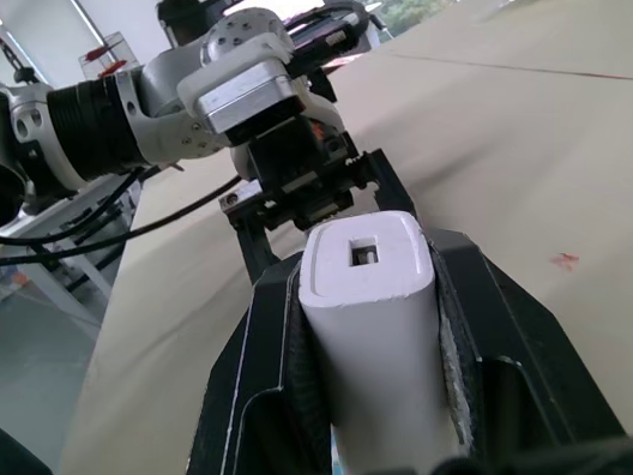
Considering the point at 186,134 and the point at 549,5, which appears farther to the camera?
the point at 549,5

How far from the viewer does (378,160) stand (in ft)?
0.734

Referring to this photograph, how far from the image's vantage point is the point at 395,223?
0.086 meters

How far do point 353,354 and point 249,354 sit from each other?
0.017 meters

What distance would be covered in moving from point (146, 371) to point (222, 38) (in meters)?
0.188

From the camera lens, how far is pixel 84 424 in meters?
0.264

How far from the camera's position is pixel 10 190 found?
26.9cm

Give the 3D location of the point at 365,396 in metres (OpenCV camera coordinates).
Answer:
(0.008, 0.026, 0.077)

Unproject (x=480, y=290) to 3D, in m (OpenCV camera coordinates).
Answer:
(0.023, 0.008, 0.067)

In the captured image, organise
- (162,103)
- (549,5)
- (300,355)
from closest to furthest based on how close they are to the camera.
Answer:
(300,355), (162,103), (549,5)

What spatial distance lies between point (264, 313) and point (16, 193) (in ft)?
0.856

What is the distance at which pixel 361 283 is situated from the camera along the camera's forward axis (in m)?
0.073

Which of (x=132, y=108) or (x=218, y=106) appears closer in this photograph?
(x=218, y=106)

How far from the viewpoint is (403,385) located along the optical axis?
75 millimetres

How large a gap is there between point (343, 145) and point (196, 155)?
121mm

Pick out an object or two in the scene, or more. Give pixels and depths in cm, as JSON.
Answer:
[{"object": "white block-shaped charger", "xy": [374, 308], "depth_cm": 7.0}]

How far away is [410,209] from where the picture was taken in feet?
0.686

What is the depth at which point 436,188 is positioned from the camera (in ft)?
0.882
